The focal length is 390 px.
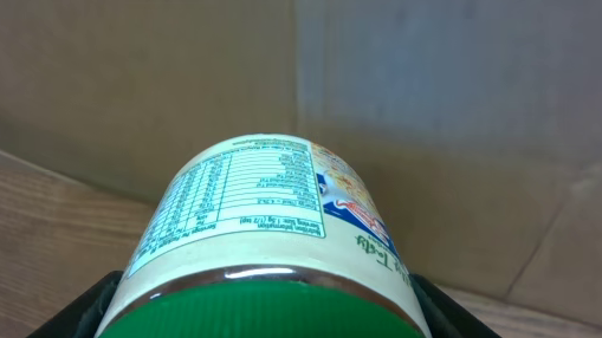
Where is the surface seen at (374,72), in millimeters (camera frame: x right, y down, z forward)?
(36, -48, 191)

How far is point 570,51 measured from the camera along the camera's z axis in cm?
15.7

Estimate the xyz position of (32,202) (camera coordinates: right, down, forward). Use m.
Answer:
(-0.256, 0.032, 0.350)

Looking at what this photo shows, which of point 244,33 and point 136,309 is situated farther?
point 244,33

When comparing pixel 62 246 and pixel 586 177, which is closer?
pixel 586 177

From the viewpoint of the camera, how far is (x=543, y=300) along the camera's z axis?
26.3 centimetres

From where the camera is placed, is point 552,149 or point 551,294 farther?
point 551,294

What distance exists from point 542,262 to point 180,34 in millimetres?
254

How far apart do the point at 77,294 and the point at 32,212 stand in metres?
0.115

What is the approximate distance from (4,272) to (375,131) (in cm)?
31.1

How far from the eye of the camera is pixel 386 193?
9.66 inches

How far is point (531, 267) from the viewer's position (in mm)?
246

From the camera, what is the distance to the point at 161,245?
7.5 cm

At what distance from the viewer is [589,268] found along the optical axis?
23.1 centimetres

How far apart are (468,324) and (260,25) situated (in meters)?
0.167

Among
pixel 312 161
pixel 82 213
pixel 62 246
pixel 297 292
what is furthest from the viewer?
pixel 82 213

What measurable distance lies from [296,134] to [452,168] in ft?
0.299

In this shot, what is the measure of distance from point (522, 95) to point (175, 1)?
0.178m

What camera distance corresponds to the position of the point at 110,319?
65mm

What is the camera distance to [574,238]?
221 mm

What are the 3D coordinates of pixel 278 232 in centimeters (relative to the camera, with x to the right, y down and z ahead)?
(-0.4, 1.2, 7.1)

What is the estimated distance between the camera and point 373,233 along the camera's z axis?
8.3 centimetres

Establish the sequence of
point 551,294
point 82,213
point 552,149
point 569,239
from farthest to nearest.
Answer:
point 82,213 → point 551,294 → point 569,239 → point 552,149
